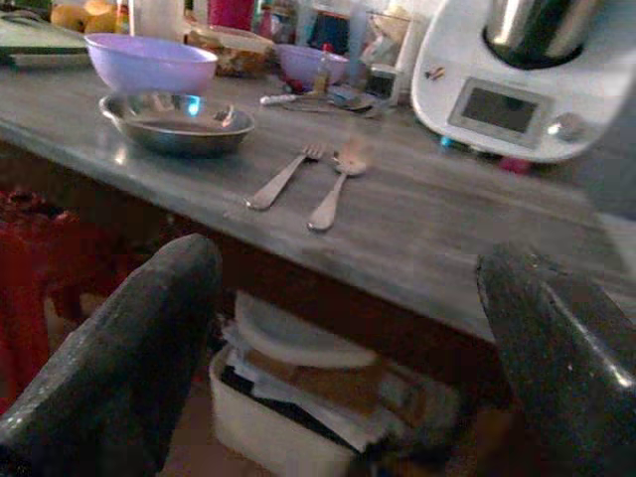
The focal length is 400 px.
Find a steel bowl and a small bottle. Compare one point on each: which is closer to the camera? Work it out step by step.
Steel bowl: at (157, 118), depth ~ 41.3 cm
Small bottle: at (321, 79), depth ~ 69.9 cm
Depths: 41.3 < 69.9
Answer: steel bowl
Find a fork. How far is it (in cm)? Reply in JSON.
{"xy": [261, 201], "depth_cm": 31.0}
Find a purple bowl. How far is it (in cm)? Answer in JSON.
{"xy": [131, 64], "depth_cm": 40.4}
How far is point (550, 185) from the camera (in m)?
0.516
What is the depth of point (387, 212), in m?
0.341
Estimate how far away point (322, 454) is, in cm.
70.2
